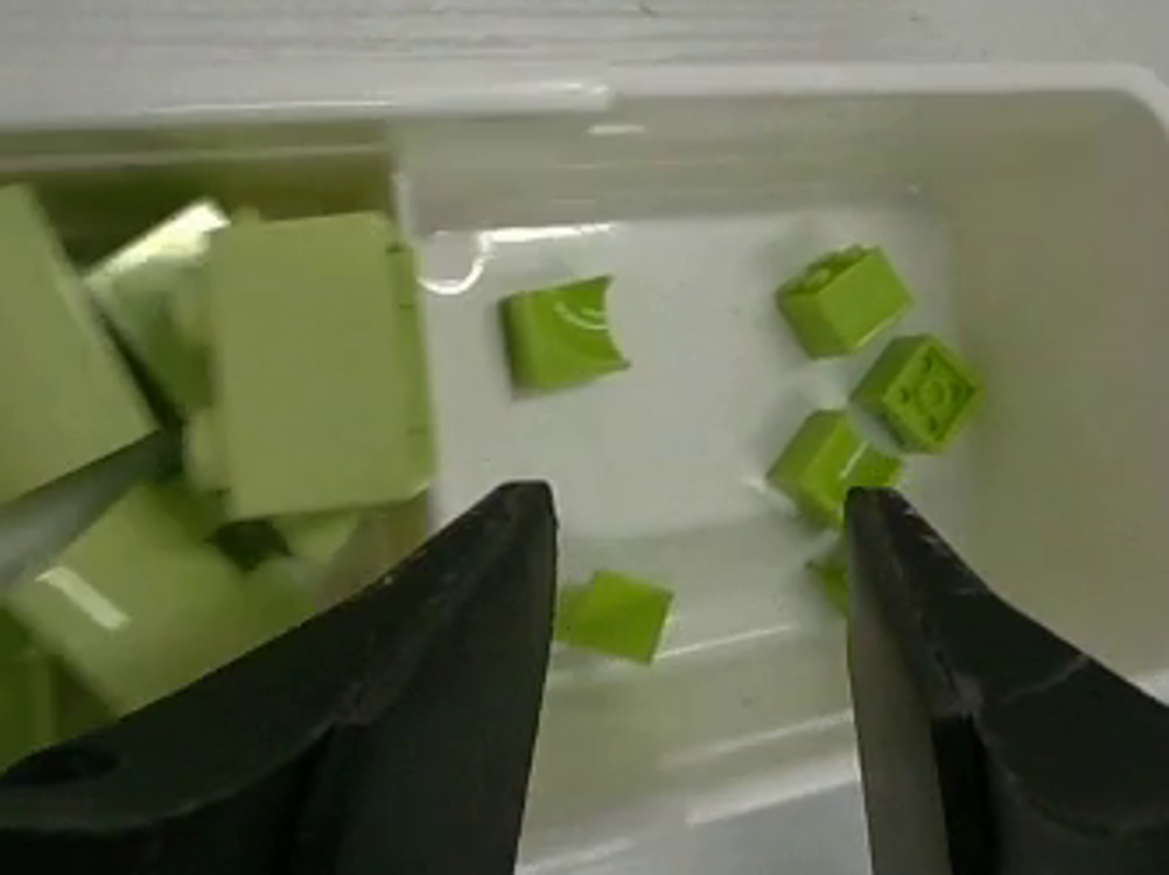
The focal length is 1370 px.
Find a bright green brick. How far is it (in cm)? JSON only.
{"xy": [838, 309], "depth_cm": 23.8}
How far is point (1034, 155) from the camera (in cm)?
23.5
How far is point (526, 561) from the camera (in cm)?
13.0
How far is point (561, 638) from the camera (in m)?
0.216
